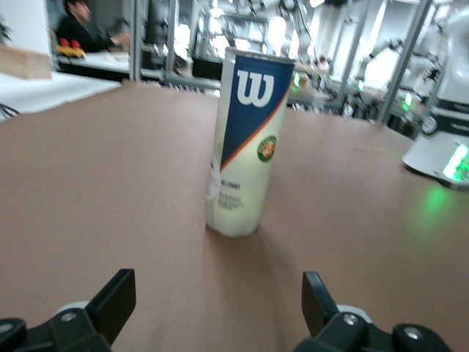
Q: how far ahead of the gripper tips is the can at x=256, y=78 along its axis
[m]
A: 0.119 m
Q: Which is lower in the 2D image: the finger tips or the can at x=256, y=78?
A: The finger tips
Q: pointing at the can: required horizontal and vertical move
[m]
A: Right: 0.029 m; up: 0.148 m
